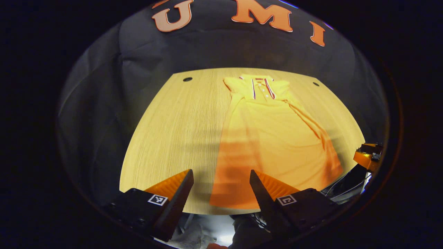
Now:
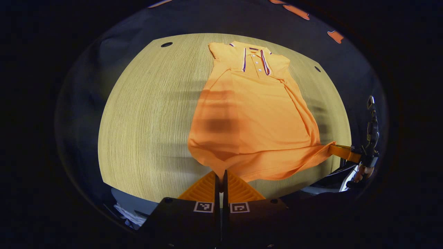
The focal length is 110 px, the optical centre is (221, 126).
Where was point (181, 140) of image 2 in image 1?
[211, 152]
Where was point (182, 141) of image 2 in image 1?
[213, 153]
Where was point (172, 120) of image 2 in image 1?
[203, 137]
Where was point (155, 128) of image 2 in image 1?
[187, 143]
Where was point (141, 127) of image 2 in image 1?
[172, 143]
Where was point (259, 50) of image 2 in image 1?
[263, 79]
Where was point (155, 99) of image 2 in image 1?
[185, 121]
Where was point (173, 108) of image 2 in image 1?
[203, 128]
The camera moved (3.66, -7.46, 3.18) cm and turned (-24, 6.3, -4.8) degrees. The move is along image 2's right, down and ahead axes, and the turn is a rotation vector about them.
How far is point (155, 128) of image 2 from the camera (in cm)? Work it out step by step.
Match in image 1: (187, 143)
Lens distortion: too large to triangulate
Depth ~ 22.0 cm
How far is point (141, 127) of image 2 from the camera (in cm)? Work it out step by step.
Match in image 1: (172, 143)
Lens distortion: too large to triangulate
Depth ~ 21.6 cm
